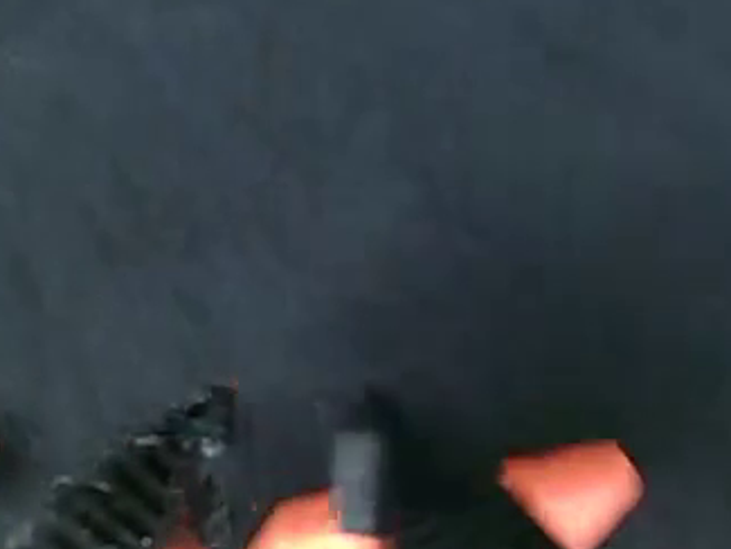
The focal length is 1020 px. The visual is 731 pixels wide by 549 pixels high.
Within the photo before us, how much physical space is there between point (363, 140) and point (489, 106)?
0.015 m

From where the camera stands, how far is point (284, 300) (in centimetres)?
13.1

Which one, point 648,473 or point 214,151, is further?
point 648,473

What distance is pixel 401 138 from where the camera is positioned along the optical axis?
0.122m

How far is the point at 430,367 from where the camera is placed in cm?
13.6

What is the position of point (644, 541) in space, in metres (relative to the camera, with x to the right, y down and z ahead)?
(0.040, 0.038, 0.149)

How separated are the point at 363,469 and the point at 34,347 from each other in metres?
0.049

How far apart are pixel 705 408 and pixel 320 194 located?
0.197 feet

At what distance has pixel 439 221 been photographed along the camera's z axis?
5.00 inches

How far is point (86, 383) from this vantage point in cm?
13.6

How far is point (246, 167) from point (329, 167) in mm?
10

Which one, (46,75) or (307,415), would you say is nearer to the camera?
(46,75)

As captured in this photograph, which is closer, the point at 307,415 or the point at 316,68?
the point at 316,68

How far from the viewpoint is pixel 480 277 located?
0.131m

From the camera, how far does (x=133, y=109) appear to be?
0.120 meters

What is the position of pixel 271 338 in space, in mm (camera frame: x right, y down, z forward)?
(-12, 8, 134)

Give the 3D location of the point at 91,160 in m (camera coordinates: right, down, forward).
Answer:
(-0.033, -0.014, 0.122)

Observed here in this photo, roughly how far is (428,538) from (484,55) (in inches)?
2.15

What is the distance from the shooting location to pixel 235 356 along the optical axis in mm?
135

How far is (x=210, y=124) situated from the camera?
0.397 ft

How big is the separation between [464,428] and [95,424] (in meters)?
0.051
